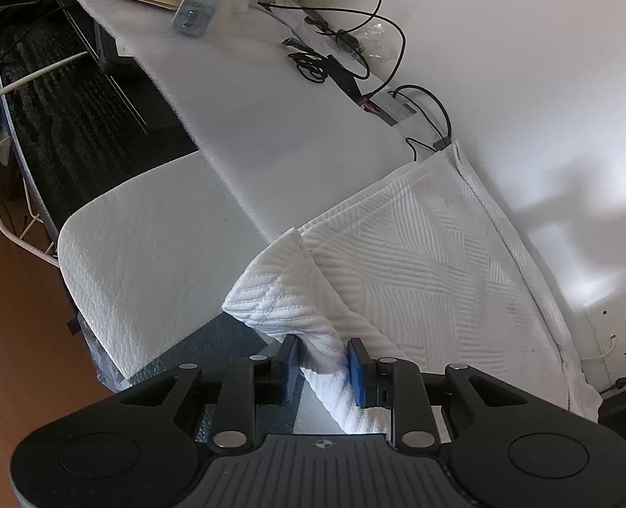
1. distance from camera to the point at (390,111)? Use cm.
46.1cm
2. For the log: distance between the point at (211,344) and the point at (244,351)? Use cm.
1.8cm
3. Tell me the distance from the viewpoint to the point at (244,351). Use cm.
15.7cm
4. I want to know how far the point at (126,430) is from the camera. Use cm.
5.5cm
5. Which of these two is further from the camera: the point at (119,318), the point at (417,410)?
the point at (119,318)
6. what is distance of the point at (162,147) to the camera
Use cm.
18.5cm
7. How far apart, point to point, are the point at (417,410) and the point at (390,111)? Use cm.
48.0cm
